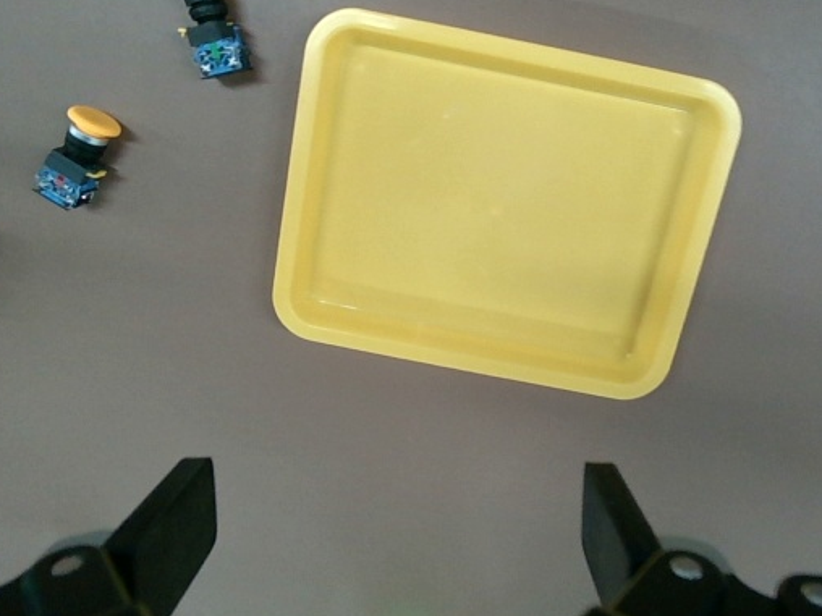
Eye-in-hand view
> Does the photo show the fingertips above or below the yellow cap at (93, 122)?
The fingertips appear below the yellow cap at (93, 122) in the photo.
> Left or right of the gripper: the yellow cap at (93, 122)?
Easy: left.
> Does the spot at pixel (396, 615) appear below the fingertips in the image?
Yes.
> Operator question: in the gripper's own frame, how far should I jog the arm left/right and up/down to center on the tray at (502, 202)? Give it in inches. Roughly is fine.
To center the tray at (502, 202) on the tool axis, the gripper moves 2 in to the right and 2 in up.
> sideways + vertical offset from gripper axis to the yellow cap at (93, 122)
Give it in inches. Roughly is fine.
To center the yellow cap at (93, 122) on the tool axis, the gripper moves 10 in to the left and 5 in up.
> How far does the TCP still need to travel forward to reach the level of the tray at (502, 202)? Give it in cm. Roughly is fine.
36 cm forward.
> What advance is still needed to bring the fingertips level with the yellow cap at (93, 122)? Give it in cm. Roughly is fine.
34 cm forward.
